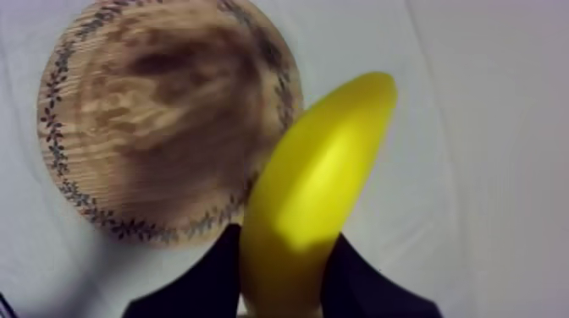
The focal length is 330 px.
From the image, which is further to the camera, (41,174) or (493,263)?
(493,263)

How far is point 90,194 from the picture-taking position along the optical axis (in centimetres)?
30.2

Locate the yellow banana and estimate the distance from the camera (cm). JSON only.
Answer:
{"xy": [317, 178], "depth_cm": 9.0}

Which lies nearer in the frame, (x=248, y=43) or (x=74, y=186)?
(x=74, y=186)

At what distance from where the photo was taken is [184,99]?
33.7cm

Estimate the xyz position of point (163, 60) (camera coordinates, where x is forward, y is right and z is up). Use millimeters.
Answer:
(325, -140, 108)

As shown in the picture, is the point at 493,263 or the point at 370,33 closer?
the point at 370,33

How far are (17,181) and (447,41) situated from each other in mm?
582

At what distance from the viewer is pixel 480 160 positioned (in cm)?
44.1

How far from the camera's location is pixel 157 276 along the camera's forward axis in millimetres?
341

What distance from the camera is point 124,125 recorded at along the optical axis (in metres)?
0.317

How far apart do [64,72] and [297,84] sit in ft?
0.869

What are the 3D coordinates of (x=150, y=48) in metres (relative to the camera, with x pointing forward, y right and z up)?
(0.318, -0.155, 0.121)

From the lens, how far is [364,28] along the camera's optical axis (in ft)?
1.336

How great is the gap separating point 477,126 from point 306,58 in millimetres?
266

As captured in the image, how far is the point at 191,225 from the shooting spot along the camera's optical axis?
34.1cm

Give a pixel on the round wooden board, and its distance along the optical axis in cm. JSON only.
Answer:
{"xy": [144, 118], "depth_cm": 32.4}

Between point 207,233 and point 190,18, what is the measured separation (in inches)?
9.42

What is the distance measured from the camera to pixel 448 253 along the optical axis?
1.626ft
